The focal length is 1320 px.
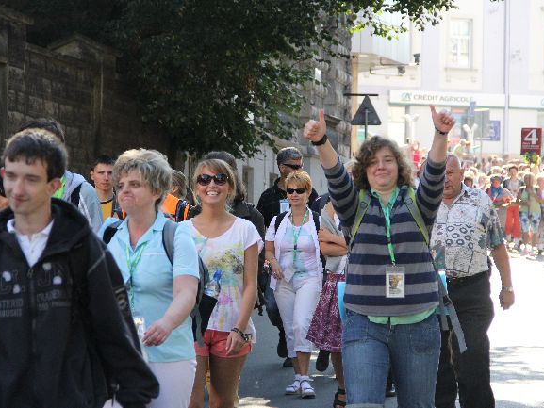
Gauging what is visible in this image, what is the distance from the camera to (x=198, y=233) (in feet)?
24.8

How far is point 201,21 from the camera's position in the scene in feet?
55.7

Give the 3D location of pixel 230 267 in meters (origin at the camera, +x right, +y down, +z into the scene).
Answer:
(-0.23, 0.36, 7.47)

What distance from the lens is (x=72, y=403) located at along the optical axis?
4.18 meters

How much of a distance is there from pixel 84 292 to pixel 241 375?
677 centimetres

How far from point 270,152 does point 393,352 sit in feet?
80.3

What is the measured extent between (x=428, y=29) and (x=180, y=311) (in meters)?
67.3

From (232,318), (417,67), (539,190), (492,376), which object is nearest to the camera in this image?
(232,318)

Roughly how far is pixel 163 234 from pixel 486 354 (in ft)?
9.51

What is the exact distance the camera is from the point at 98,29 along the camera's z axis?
18555 mm

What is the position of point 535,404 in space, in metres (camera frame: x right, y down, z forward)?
(1.86, 1.42, 9.39)

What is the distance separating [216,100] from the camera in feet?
60.7

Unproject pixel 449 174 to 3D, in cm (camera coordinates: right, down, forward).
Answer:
(107, -18, 800)

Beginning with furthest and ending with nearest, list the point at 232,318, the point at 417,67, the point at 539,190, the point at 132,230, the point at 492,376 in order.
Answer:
the point at 417,67, the point at 539,190, the point at 492,376, the point at 232,318, the point at 132,230

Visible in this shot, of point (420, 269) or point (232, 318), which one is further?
point (232, 318)

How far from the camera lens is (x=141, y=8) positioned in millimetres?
17198

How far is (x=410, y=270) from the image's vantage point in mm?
6209

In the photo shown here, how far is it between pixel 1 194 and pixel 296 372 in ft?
14.1

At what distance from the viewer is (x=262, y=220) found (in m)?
9.52

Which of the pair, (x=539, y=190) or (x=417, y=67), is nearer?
(x=539, y=190)

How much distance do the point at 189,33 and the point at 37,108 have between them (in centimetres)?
234

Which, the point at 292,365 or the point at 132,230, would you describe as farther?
the point at 292,365

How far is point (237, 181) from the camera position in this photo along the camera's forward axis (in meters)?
8.28
